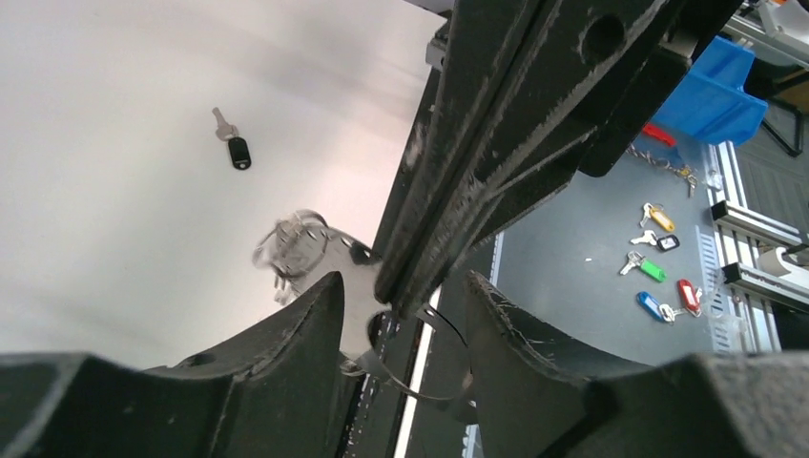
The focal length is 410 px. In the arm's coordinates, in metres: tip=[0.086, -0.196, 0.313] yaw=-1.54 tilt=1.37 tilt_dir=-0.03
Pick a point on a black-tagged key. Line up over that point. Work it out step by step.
Black-tagged key: at (237, 145)
Where the gripper would land: (402, 279)
Offset right in the picture ≈ -0.131 m
Offset up in the picture ≈ 0.275 m
Picture right, in the arm's axes = (cos(yaw), sin(yaw)) = (cos(-1.54), sin(-1.54)) = (0.031, -1.000)
Picture up, in the arm's axes = (-sin(yaw), cos(yaw)) = (1.000, 0.031)
Move = offset right × picture right + offset up × picture up = -0.131 × (0.031, -1.000) + 0.275 × (1.000, 0.031) = (0.271, 0.140) m
Target = tip + move = (0.086, -0.196) + (0.271, 0.140) = (0.357, -0.056) m
Length of the move = √(0.271² + 0.140²) = 0.305 m
Lined up already (within 0.02 m)? 0.305 ≥ 0.02, so no
